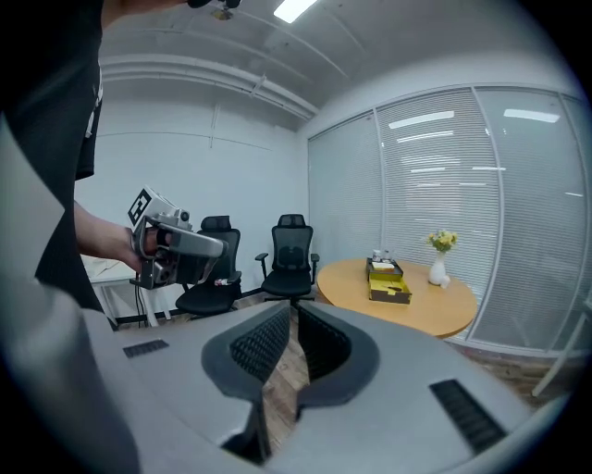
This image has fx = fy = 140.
**Question:** Is it more than 100 cm from the camera to pixel <233, 178>?
**Answer:** Yes.

**Question:** In this picture, how far from the camera is pixel <171, 214>?
**Answer:** Approximately 19 cm.

**Question:** How far apart, point to point, are pixel <171, 214> and pixel <422, 260>?
**Answer:** Roughly 163 cm.

**Question:** how far is pixel <418, 282> from pixel <233, 178> in real life
**Answer:** They're about 213 cm apart.

**Question:** Work out how far pixel <304, 121> is from the camera's viewpoint.
**Answer:** Close to 202 cm.

